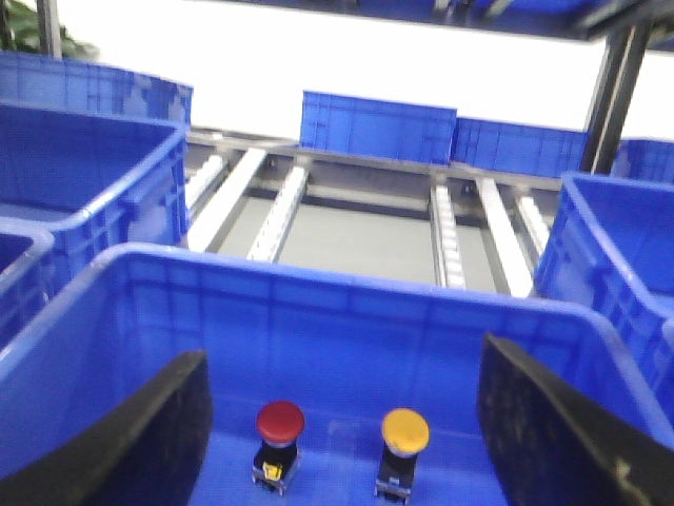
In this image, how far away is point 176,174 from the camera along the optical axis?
68.2cm

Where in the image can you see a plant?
(16, 32)

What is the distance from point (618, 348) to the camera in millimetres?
390

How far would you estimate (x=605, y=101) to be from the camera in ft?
5.16

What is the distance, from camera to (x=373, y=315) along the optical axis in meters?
0.45

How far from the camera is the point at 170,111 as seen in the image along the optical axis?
174.6cm

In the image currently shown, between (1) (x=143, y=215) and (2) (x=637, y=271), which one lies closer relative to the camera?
(1) (x=143, y=215)

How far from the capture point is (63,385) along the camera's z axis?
379mm

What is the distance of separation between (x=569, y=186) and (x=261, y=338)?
0.44 metres

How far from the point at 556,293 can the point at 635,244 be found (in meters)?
0.16

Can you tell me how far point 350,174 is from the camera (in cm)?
106.2

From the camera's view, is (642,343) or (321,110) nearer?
(642,343)

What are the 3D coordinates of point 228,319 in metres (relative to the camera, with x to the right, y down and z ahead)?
(-0.101, 0.070, 0.464)

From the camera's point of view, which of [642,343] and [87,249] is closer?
[642,343]

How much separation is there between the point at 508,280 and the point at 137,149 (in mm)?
558

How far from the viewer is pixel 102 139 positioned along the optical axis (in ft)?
2.41

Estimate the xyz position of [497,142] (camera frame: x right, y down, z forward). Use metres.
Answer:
(0.483, -0.305, 1.594)

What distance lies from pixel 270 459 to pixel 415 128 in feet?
3.46
